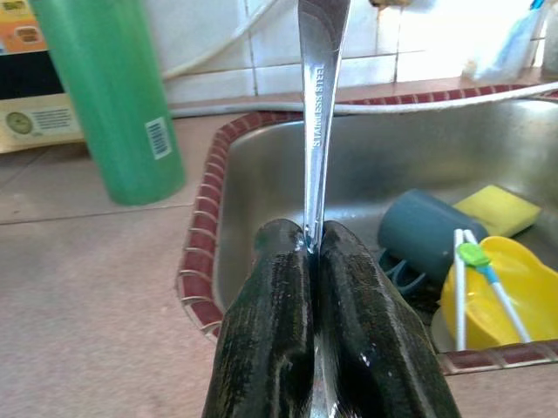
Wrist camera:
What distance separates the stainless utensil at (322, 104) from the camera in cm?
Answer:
9.0 centimeters.
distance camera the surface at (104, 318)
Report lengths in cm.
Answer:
16.5 centimeters.
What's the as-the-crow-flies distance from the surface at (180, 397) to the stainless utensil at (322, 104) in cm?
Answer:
11.5 centimeters.
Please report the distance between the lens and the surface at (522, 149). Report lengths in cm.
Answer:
42.6 centimeters.
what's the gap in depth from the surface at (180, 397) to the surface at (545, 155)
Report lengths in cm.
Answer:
28.5 centimeters.
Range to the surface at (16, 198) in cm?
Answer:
27.8 centimeters.
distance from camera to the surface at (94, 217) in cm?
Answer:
24.4 centimeters.
